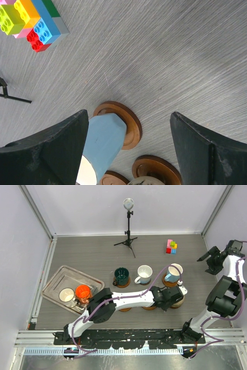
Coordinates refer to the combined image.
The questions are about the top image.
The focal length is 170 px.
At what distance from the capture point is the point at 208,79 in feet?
0.714

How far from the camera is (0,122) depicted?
2.238ft

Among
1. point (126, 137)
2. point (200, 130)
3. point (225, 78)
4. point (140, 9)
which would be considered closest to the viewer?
point (200, 130)

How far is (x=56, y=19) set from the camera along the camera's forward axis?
0.964 ft

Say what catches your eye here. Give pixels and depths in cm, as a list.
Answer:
- coaster (130, 123): 30.9 cm
- light blue cup (104, 142): 25.3 cm

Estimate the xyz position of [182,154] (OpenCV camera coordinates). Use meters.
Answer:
(0.041, 0.043, 0.112)

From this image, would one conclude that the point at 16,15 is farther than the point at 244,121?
Yes

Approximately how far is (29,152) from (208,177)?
0.255 ft

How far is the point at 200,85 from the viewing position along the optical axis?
8.90 inches

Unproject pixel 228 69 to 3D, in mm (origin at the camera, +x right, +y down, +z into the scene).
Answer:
(132, -29, 200)

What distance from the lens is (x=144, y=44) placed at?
24.4 centimetres

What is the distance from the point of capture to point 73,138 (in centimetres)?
11.4

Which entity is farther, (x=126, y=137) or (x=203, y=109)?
(x=126, y=137)

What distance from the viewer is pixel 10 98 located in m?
0.473

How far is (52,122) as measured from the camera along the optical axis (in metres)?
0.474

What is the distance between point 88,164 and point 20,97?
39.1 cm

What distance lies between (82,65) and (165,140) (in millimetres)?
210

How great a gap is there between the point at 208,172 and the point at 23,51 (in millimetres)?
451
